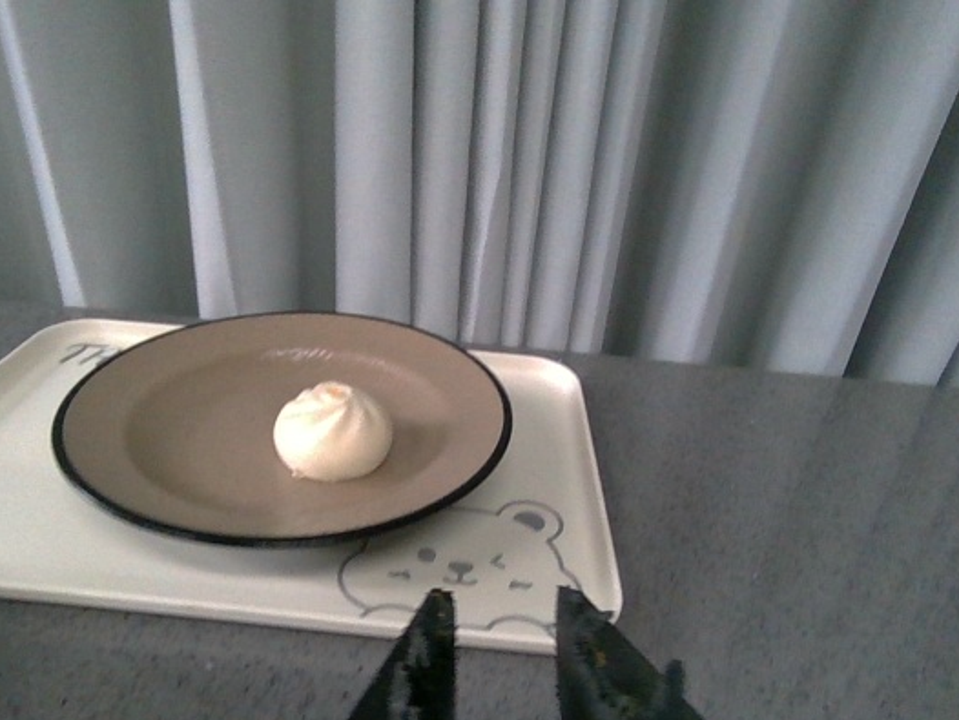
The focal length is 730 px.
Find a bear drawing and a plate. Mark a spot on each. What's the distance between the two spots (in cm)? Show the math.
Bear drawing: pixel (500, 564), depth ≈ 35.3 cm
Plate: pixel (164, 432), depth ≈ 39.0 cm
Gap across the image ≈ 18.8 cm
Depth gap = 39.0 − 35.3 = 3.7 cm
Total distance = √(gap across the image² + depth gap²) = √(18.8² + 3.7²) = 19.2 cm
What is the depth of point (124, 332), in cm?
56.1
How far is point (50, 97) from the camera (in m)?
0.489
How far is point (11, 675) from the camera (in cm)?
28.7
